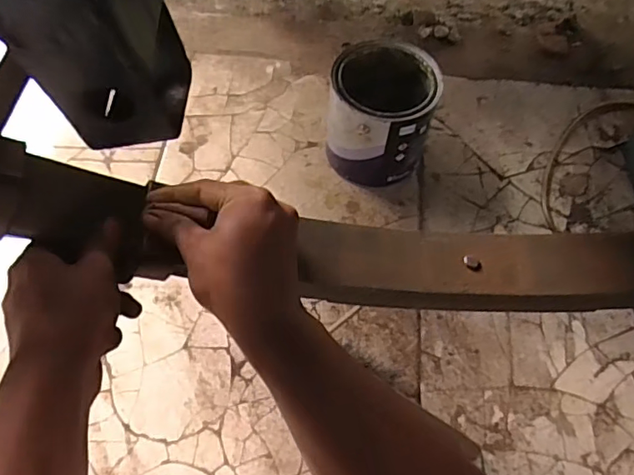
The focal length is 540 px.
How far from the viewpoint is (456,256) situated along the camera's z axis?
479mm

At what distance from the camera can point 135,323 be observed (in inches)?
27.66

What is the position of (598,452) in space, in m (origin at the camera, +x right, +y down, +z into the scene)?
(0.332, 0.253, 0.633)

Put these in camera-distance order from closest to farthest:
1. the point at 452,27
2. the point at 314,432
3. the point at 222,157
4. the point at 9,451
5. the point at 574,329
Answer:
the point at 9,451, the point at 314,432, the point at 574,329, the point at 222,157, the point at 452,27

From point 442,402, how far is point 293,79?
1.863 feet

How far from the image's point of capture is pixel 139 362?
676 millimetres

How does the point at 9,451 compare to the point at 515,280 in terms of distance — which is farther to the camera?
the point at 515,280

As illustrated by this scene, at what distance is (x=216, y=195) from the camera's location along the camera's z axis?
1.231 feet

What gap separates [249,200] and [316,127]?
1.683 feet

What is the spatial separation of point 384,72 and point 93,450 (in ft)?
2.086

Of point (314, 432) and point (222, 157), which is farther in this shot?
point (222, 157)

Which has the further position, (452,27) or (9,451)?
(452,27)

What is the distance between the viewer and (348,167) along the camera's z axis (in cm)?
79.7

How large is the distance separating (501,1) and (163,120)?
3.035 ft

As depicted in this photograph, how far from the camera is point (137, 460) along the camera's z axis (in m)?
0.621

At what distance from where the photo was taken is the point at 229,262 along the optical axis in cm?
34.2

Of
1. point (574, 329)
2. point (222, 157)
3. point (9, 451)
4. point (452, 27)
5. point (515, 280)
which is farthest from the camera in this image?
point (452, 27)

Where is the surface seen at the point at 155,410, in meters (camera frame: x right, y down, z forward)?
(-0.195, 0.209, 0.648)

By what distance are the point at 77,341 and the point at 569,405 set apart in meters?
0.590

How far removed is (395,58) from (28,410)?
25.82 inches

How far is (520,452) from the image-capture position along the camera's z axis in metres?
0.630

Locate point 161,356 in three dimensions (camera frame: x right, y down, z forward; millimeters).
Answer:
(-198, 151, 682)

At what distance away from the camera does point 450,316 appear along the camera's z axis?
0.715m
